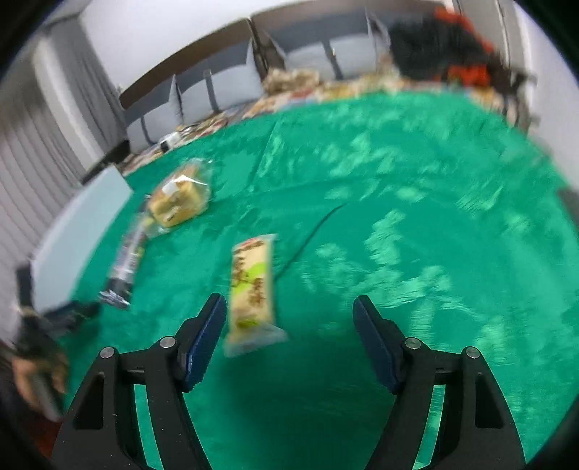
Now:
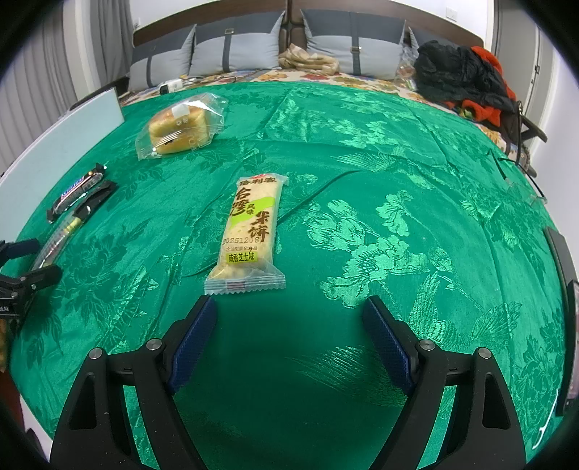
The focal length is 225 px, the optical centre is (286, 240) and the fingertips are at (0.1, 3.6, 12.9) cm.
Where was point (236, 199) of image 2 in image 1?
[233, 270]
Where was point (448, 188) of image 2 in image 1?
[440, 192]
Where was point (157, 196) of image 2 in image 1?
[175, 271]
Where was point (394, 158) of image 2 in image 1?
[379, 178]
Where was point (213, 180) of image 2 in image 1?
[217, 248]
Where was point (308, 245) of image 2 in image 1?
[303, 297]
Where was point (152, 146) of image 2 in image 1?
[158, 225]
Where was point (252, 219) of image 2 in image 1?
[249, 288]
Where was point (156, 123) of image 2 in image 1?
[155, 203]
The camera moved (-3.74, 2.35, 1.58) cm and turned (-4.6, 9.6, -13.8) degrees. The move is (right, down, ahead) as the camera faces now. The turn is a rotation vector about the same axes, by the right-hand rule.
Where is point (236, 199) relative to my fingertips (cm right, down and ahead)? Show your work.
Match in image 1: (233, 270)
Lens distortion: small
Without the rotation = (233, 270) rotated by (4.6, -9.6, 13.8) degrees = (188, 234)
Parallax in x = 188 - 236 = -48 px
Pixels from centre = 188 - 286 = -98 px
Depth = (focal length * move right - pixels from centre * move ahead) / parallax = (225 * (-3.74) - (-98) * 1.58) / (-48) = (-841.5 - (-154.84)) / (-48) = -686.66 / (-48) = 14.3 cm
Right of the camera = (x - centre x) * depth / focal length = (236 - 286) * 14.3 / 225 = -3.2 cm
Down from the camera = (y - centre y) * depth / focal length = (199 - 240) * 14.3 / 225 = -2.6 cm
From the fingertips = (right, down, depth) - fingertips = (-3.2, -2.6, 14.3) - (0.1, 3.6, 12.9) = (-3.3, -6.2, 1.4) cm
Would the fingertips close on that exact spot? no
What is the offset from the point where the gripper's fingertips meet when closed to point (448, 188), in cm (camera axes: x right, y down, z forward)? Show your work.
Match in image 1: (440, 192)
Lens distortion: too large to triangulate
Depth by eye ≈ 18.1 cm
Right of the camera ≈ 16.5 cm
Down from the camera ≈ -5.2 cm
From the fingertips = (right, down, depth) - fingertips = (16.5, -5.2, 18.1) - (0.1, 3.6, 12.9) = (16.4, -8.8, 5.2) cm
Would the fingertips close on that exact spot? no
